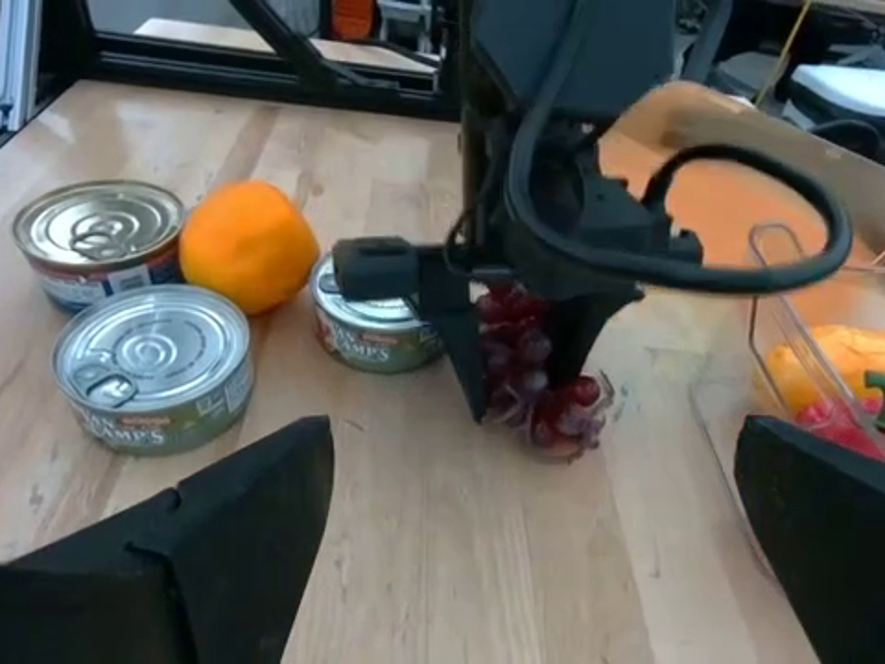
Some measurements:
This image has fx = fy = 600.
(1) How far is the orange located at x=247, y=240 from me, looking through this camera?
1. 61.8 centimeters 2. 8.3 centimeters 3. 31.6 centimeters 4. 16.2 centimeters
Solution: 3
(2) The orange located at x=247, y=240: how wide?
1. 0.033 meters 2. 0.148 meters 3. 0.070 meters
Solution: 3
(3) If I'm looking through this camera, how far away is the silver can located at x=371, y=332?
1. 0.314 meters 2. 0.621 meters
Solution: 1
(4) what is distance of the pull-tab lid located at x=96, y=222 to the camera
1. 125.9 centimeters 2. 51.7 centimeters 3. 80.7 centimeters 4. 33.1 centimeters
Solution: 4
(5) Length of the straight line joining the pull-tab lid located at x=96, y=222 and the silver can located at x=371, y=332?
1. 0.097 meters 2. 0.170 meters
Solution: 2
